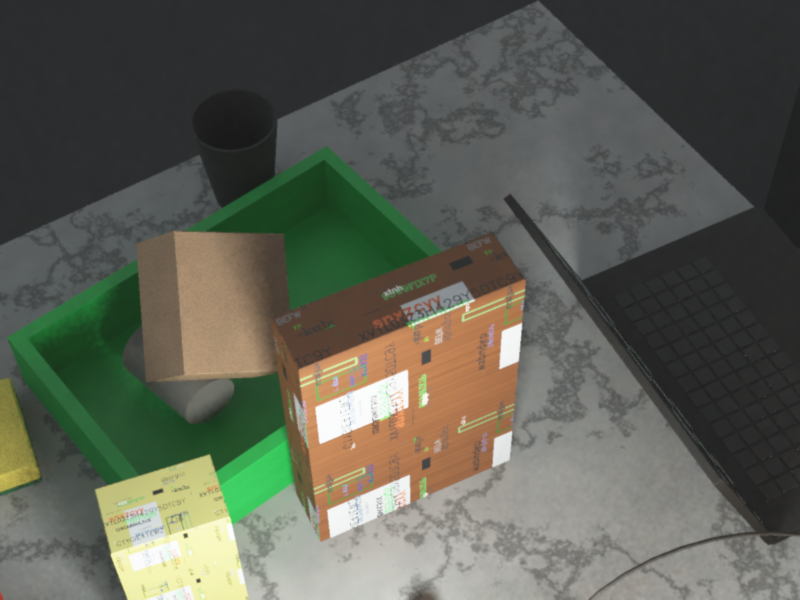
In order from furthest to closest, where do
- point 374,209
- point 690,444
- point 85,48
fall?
point 85,48 → point 374,209 → point 690,444

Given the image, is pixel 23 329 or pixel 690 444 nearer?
pixel 690 444

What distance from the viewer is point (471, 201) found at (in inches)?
60.35

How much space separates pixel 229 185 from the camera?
58.30 inches

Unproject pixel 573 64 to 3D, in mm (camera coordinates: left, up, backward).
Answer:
(-201, 273, -1657)

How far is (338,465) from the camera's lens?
1.202 meters

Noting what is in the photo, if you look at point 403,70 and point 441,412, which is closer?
point 441,412

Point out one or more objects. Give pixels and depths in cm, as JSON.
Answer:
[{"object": "box", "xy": [172, 535], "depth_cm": 111.2}, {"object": "laptop", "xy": [713, 351], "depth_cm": 139.4}]

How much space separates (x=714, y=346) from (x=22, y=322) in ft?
2.270

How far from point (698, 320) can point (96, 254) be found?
2.045ft

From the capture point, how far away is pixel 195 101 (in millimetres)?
2664

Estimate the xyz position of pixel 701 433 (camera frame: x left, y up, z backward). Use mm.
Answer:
(-283, -125, -1339)

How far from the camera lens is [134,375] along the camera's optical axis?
1357mm

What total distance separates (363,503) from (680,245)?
45.0cm

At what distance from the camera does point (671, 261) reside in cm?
146.4

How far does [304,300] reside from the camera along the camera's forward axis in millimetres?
1452

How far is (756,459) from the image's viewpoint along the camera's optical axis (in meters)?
1.321

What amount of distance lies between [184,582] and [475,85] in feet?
2.351
